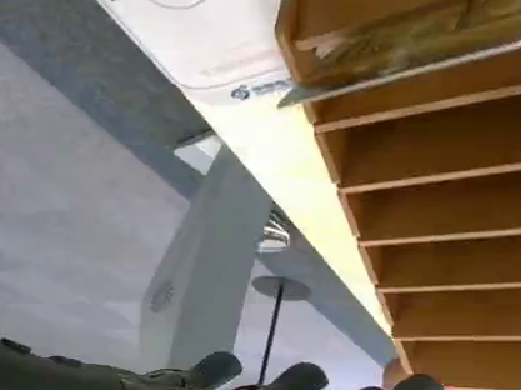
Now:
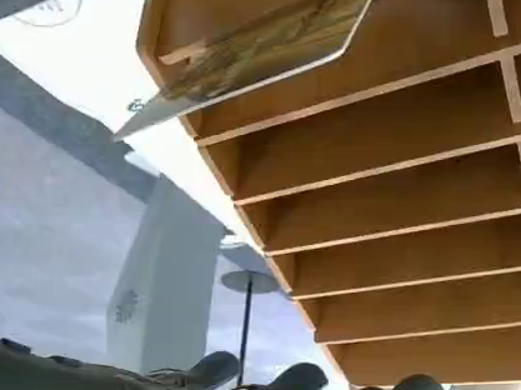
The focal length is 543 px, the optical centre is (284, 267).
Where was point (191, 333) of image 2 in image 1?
[222, 331]
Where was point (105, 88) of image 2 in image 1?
[215, 72]
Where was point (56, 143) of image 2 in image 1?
[111, 132]
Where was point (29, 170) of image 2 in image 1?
[81, 156]
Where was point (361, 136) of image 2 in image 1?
[476, 137]
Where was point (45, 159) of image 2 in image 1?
[98, 147]
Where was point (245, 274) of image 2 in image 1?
[276, 280]
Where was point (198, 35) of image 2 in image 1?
[337, 24]
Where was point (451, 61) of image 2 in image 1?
out of view
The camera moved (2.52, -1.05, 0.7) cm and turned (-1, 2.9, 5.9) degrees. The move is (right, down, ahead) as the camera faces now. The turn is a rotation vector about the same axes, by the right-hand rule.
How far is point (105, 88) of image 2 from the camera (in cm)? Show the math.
Same point in image 1: (215, 72)
Lens distortion: small
Without the rotation = (215, 72) rotated by (1, -2.9, -5.9) degrees = (166, 69)
Disparity in x = 166 - 105 = 61 px
Pixels from centre = 166 - 284 = -118 px
Depth = (focal length * move right - pixels from centre * move ahead) / disparity = (543 * 2.52 - (-118) * 0.7) / 61 = (1368.36 - (-82.6)) / 61 = 1450.96 / 61 = 23.8 cm
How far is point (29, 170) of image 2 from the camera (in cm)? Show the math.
Same point in image 1: (81, 156)
Lens distortion: small
Without the rotation = (81, 156) rotated by (1, -2.9, -5.9) degrees = (37, 167)
Disparity in x = 37 - 29 = 8 px, too small to triangulate
Depth ≈ 174.1 cm
